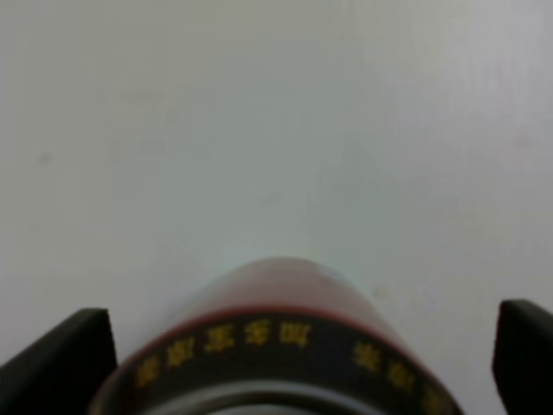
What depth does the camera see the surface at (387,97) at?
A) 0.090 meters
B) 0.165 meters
B)

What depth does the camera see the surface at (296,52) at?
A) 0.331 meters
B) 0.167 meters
B)

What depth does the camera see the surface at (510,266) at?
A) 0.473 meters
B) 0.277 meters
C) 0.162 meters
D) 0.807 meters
C)

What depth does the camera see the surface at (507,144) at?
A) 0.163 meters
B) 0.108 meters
A)

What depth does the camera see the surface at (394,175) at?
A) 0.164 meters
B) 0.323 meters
A)

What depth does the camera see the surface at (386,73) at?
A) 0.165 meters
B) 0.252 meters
A)

